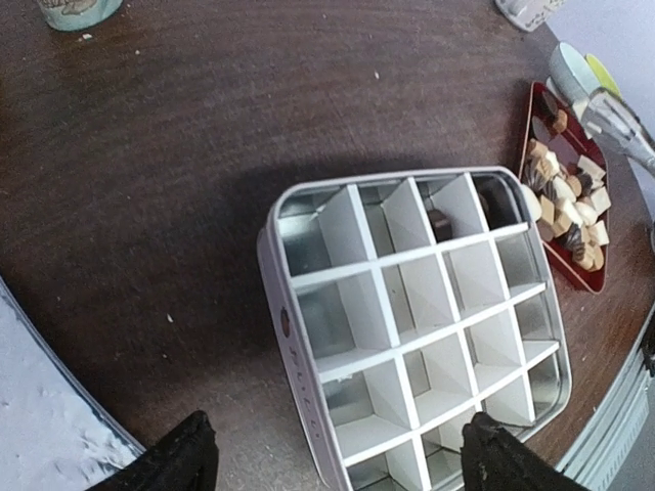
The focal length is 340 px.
Prompt: What's the 3D distance pixel (x=118, y=410) to pixel (x=572, y=118)? (Unit: inches)
Response: 22.1 in

Prompt: What's the 3D distance pixel (x=118, y=234) to pixel (x=535, y=340)? (Unit: inches)
Response: 11.6 in

Prompt: What's the 3D distance pixel (x=628, y=150) to pixel (x=286, y=94)? (Unit: inches)
Response: 12.3 in

Prompt: From this vantage point, how far off is pixel (x=572, y=118)? (Unit: inches)
Response: 14.4 in

Prompt: Please verify whether the lens is less than 20 in from pixel (x=286, y=94). (Y/N)
Response: Y

